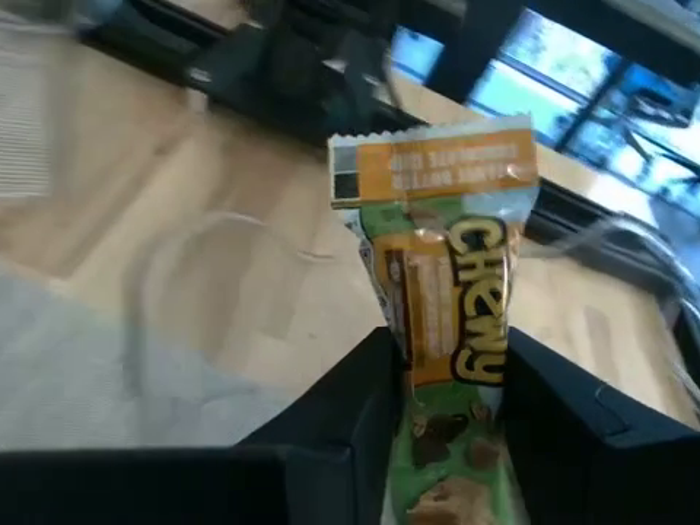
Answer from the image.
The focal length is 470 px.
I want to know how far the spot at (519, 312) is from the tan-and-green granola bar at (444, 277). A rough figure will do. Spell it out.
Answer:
Twenty-six centimetres.
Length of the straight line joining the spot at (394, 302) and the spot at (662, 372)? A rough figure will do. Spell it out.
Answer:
Thirty-five centimetres.
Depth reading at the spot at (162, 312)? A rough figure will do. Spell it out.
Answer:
Twenty-four centimetres.
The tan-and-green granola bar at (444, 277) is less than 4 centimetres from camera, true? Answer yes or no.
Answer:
No.
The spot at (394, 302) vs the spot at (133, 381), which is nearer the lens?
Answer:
The spot at (394, 302).
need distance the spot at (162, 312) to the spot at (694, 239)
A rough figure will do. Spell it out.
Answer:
Three hundred four centimetres.
